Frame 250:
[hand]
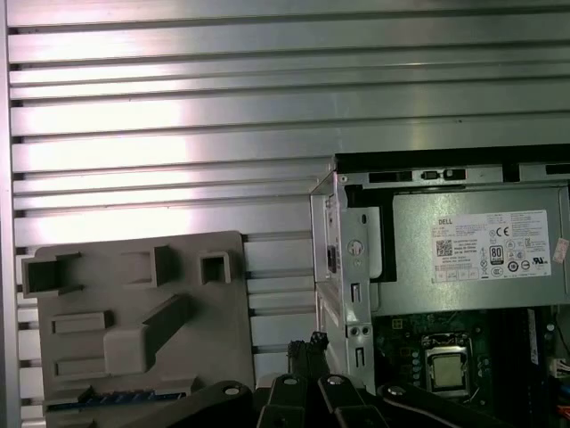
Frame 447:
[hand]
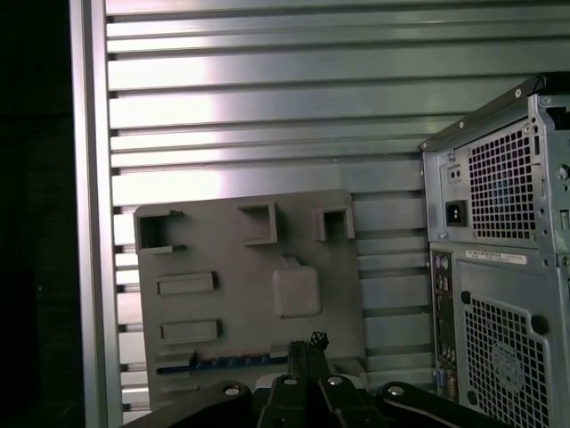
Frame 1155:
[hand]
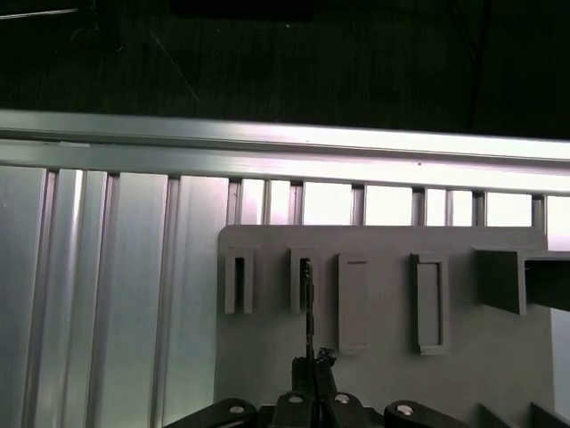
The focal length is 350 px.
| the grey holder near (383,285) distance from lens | 22 cm |
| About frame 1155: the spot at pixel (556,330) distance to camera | 22 cm |
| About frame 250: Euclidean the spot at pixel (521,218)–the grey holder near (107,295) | 38 cm |
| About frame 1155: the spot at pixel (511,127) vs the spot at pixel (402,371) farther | The spot at pixel (511,127) |
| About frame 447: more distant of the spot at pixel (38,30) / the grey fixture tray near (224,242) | The spot at pixel (38,30) |
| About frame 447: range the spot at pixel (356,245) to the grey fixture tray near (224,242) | 13 cm |
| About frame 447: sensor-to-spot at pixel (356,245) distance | 36 cm |
